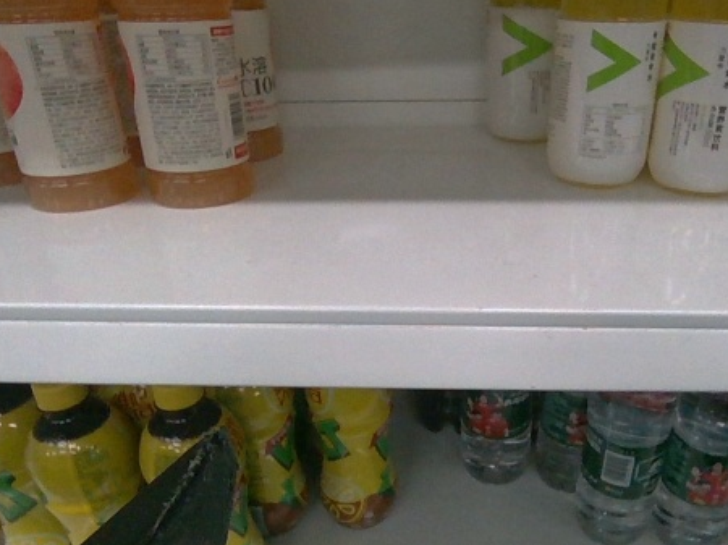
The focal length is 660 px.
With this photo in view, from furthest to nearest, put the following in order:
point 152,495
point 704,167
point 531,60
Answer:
1. point 531,60
2. point 704,167
3. point 152,495

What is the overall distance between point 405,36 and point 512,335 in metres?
0.36

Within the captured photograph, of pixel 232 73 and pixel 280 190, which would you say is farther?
pixel 280 190

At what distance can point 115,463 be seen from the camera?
442mm

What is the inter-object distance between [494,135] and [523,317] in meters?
0.30

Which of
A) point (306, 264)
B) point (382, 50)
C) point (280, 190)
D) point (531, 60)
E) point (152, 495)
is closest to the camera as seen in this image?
point (152, 495)

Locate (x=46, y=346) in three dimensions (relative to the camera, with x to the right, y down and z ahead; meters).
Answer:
(-0.138, 0.033, 0.299)

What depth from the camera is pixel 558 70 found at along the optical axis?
0.40 metres

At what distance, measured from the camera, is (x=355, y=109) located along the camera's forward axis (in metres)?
0.58

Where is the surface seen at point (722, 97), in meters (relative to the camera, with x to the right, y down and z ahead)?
(0.205, -0.101, 0.358)

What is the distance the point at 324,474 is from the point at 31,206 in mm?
290

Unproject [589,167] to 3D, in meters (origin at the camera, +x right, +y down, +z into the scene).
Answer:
(0.143, -0.067, 0.403)

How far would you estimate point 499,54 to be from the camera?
49.7cm

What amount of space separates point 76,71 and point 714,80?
35.8 cm

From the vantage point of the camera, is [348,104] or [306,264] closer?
[306,264]

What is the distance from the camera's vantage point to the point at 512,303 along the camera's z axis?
11.12 inches

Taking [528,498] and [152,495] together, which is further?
[528,498]

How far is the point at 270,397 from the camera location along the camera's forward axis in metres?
0.48

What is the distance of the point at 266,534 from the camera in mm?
543

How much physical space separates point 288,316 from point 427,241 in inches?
3.84

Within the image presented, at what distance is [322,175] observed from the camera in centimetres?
46.2

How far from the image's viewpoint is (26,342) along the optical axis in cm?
30.0

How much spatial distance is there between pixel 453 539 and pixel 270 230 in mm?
324
